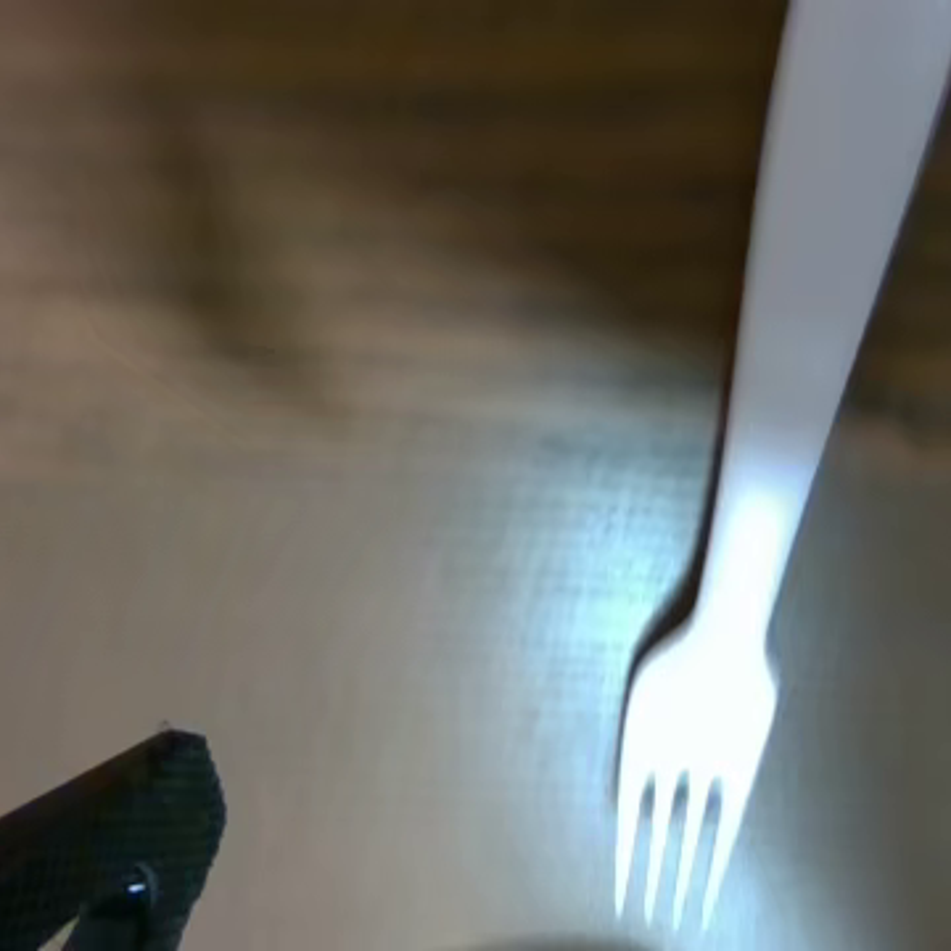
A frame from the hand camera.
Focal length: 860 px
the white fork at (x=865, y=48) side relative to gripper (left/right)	Right.
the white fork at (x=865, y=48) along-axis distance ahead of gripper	62 millimetres.
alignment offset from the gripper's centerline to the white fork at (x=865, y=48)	39 millimetres right; 74 millimetres up.
